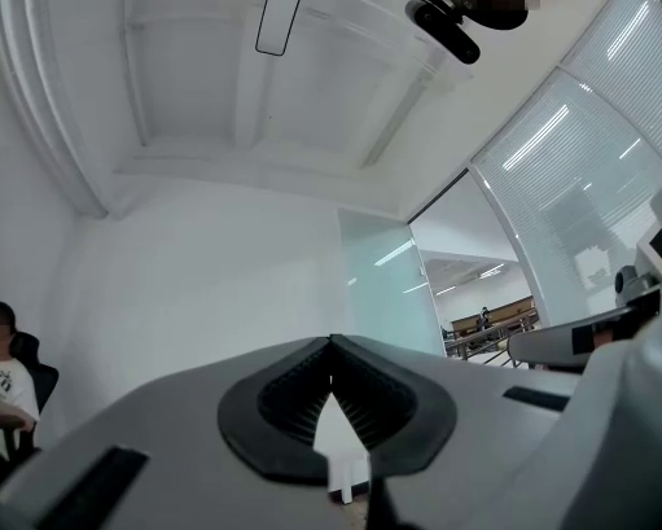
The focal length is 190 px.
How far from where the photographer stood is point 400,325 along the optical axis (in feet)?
5.292

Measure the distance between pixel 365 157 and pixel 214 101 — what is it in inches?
79.93

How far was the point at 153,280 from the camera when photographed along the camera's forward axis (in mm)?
1068

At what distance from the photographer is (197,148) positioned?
67.43 inches

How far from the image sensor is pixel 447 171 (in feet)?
5.503

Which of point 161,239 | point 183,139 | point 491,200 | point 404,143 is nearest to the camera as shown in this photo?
point 161,239

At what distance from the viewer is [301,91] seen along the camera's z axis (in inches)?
63.05

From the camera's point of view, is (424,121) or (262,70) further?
(424,121)

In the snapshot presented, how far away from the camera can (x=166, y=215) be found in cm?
125.0

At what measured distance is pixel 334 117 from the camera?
1.951 metres

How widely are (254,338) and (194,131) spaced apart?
2370 millimetres

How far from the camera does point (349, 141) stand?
229.6cm

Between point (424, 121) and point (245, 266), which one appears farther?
point (424, 121)

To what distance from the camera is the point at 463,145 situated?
4.857 feet

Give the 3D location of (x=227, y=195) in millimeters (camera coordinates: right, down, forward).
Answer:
(-916, -603, 1526)

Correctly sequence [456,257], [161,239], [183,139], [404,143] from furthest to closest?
[456,257]
[404,143]
[183,139]
[161,239]

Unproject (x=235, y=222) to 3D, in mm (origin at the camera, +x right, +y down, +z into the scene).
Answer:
(-781, -337, 1463)

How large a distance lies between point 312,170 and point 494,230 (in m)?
3.737

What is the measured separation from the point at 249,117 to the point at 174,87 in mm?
900

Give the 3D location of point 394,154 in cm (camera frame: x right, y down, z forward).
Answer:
(88.7, -150.1, 236.8)

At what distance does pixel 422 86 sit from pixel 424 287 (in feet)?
7.655

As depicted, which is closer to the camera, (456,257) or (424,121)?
(424,121)

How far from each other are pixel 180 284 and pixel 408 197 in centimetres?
239.1
